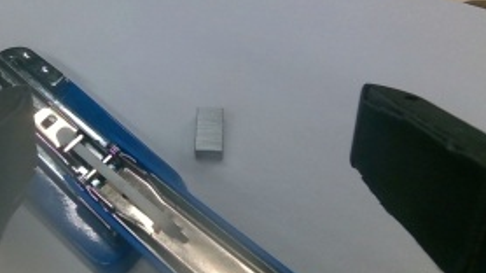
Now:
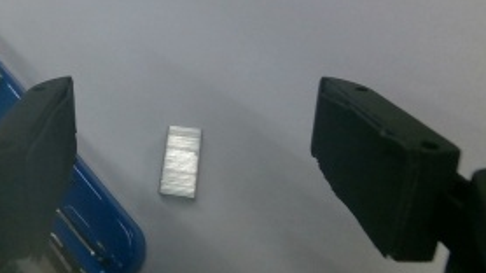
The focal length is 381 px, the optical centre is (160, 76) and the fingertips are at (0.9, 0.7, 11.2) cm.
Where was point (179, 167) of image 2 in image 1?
[208, 132]
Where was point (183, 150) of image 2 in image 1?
[210, 121]
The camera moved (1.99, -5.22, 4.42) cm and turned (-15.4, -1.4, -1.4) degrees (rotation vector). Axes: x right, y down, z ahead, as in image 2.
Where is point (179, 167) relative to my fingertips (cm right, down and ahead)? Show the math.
Same point in image 1: (208, 132)
Lens distortion: small
With the camera's turn undone = (208, 132) rotated by (15.4, 1.4, 1.4) degrees = (217, 30)
Disparity in y = 30 - 167 = -137 px
Pixels from centre = 30 - 76 = -46 px
Depth = (focal length * move down - pixels from centre * move ahead) / disparity = (381 * (-5.22) - (-46) * 4.42) / (-137) = (-1988.82 - (-203.32)) / (-137) = -1785.5 / (-137) = 13.0 cm
Right of the camera = (x - centre x) * depth / focal length = (179 - 160) * 13.0 / 381 = 0.6 cm
Down from the camera = (y - centre y) * depth / focal length = (167 - 76) * 13.0 / 381 = 3.1 cm
From the fingertips = (right, down, depth) - fingertips = (0.6, 3.1, 13.0) - (0.9, 0.7, 11.2) = (-0.3, 2.4, 1.8) cm
Between the fingers? no
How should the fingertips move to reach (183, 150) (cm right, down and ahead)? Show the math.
Same point in image 1: (210, 121)
Lens distortion: small
With the camera's turn undone = (210, 121) rotated by (15.4, 1.4, 1.4) degrees = (220, 19)
Disparity in y = 19 - 150 = -131 px
Pixels from centre = 19 - 76 = -57 px
Depth = (focal length * move down - pixels from centre * move ahead) / disparity = (381 * (-5.22) - (-57) * 4.42) / (-131) = (-1988.82 - (-251.94)) / (-131) = -1736.88 / (-131) = 13.3 cm
Right of the camera = (x - centre x) * depth / focal length = (183 - 160) * 13.3 / 381 = 0.8 cm
Down from the camera = (y - centre y) * depth / focal length = (150 - 76) * 13.3 / 381 = 2.6 cm
From the fingertips = (right, down, depth) - fingertips = (0.8, 2.6, 13.3) - (0.9, 0.7, 11.2) = (-0.1, 1.9, 2.1) cm
Between the fingers? no
